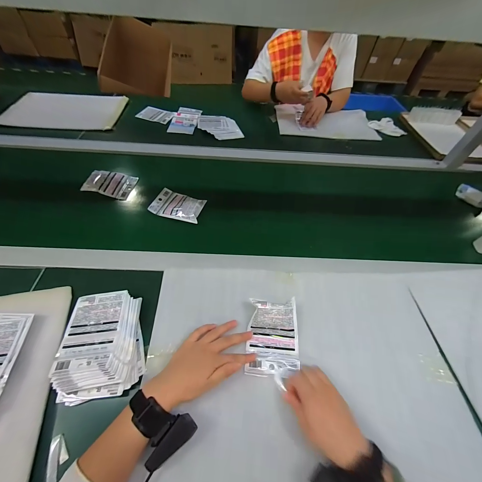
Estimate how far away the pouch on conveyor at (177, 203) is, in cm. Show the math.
Edge pixels: (153, 200), (199, 214)
True span ~ 13.3 cm
Span in the image = sqrt((199 - 153)**2 + (214 - 200)**2) = 48 px
Focal length ~ 230 px
Depth = focal length * true span / span in the image = 230 * 13.3 / 48 = 63.7 cm
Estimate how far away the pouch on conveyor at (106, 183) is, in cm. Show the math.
Edge pixels: (87, 178), (133, 189)
True span ~ 14.0 cm
Span in the image = sqrt((133 - 87)**2 + (189 - 178)**2) = 47 px
Depth = focal length * true span / span in the image = 230 * 14.0 / 47 = 68.5 cm
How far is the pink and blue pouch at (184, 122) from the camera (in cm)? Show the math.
Edge pixels: (169, 124), (197, 124)
True span ~ 11.1 cm
Span in the image = 197 - 169 = 28 px
Depth = focal length * true span / span in the image = 230 * 11.1 / 28 = 91.2 cm
